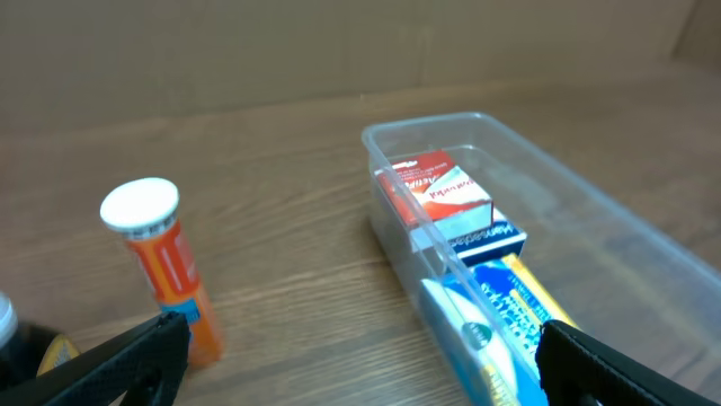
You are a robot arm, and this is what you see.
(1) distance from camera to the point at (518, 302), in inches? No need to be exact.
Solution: 10 inches
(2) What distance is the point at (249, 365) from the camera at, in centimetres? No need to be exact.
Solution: 25 centimetres
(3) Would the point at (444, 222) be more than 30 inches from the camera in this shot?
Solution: no
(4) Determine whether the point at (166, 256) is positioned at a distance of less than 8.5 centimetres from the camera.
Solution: no
